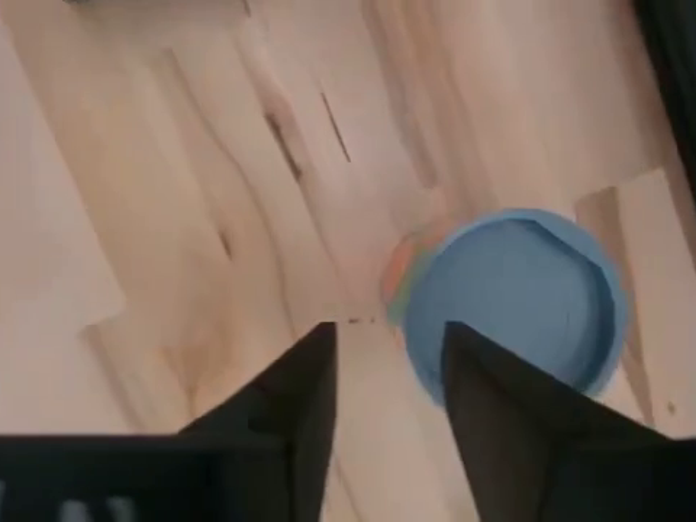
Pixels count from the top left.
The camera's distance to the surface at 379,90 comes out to 0.180 m.
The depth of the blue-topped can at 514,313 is 0.136 m.
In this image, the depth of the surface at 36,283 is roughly 0.179 m.
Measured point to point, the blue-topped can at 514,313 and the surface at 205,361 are 0.118 m apart.
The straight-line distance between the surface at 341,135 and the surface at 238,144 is 0.039 m.
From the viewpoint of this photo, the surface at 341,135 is 0.181 m away.
